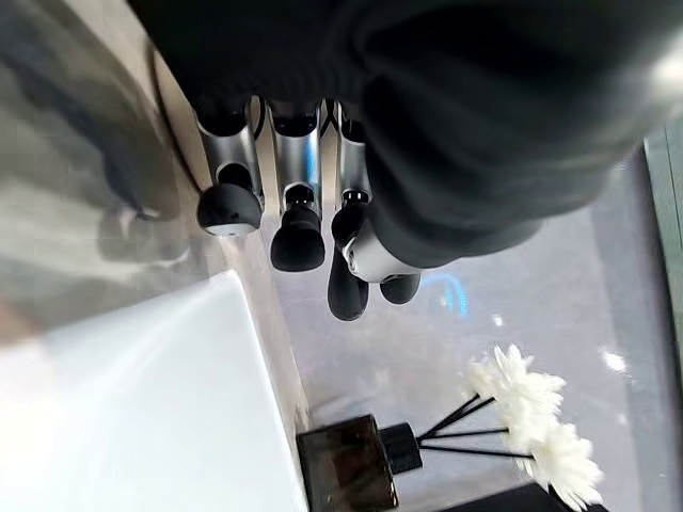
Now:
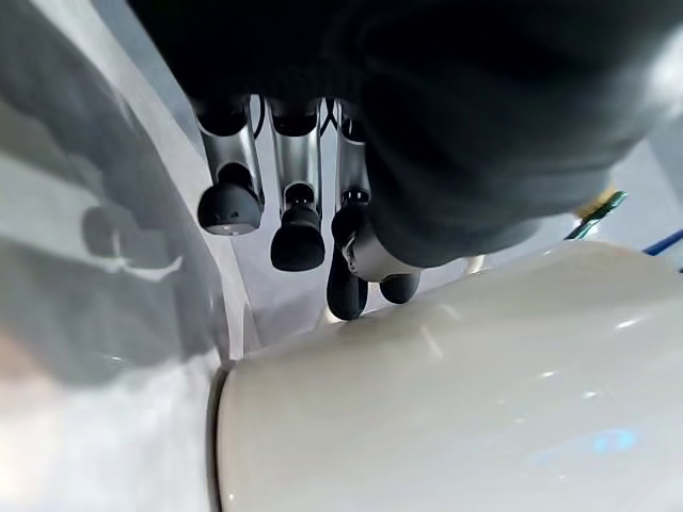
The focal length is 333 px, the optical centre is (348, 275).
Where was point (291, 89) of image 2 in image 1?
on the gripper
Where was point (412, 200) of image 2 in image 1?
on the gripper
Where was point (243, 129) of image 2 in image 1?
on the gripper
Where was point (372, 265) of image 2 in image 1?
on the gripper
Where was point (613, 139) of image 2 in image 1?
on the gripper
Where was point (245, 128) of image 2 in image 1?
on the gripper
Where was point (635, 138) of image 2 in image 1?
on the gripper
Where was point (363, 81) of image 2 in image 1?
on the gripper
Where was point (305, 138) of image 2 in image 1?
on the gripper
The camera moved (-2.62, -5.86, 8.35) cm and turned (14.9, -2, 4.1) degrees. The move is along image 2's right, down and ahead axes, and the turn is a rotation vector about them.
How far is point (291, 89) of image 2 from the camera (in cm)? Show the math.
Same point in image 1: it moves with the camera, so can't triangulate
Estimated depth ≈ 6.3 cm
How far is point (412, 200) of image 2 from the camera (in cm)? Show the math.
Same point in image 1: it moves with the camera, so can't triangulate
Estimated depth ≈ 6.5 cm
